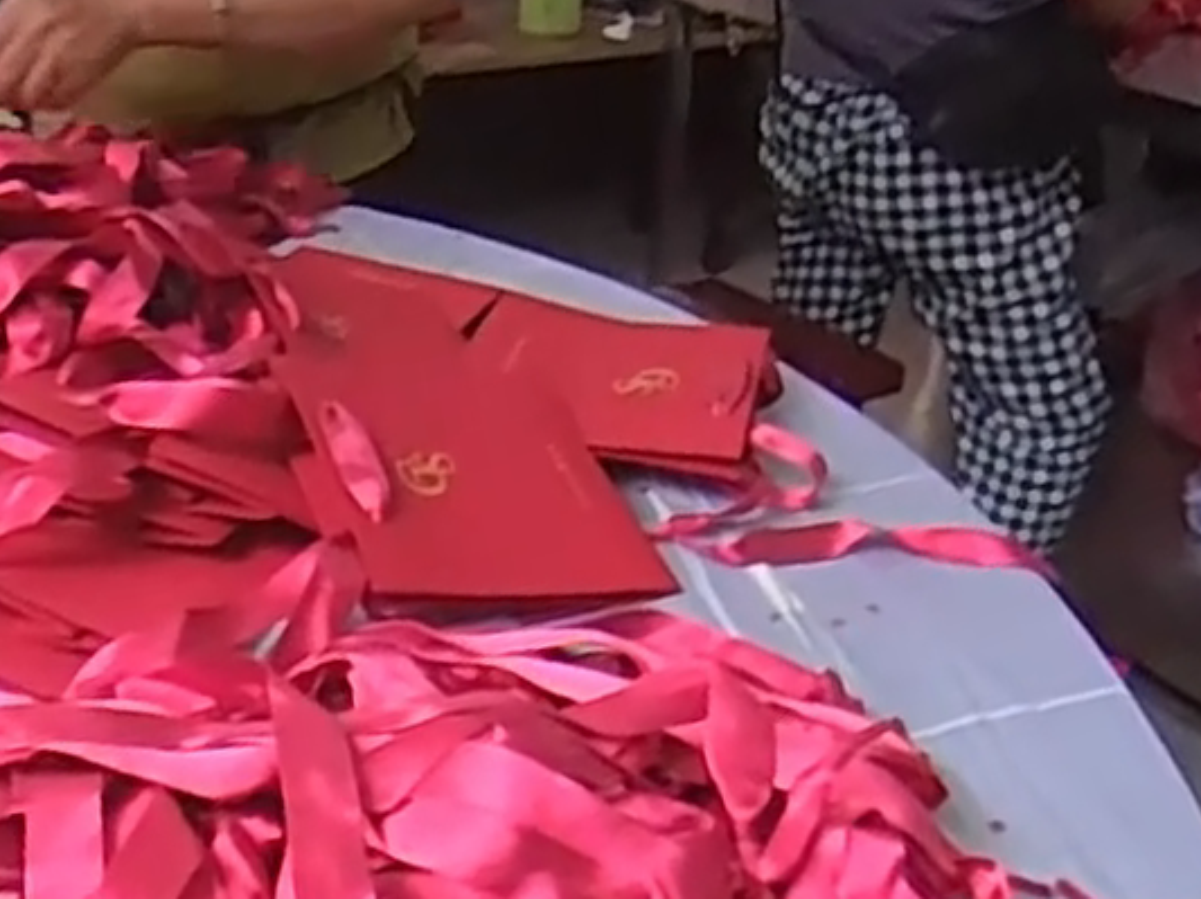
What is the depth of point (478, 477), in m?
0.632
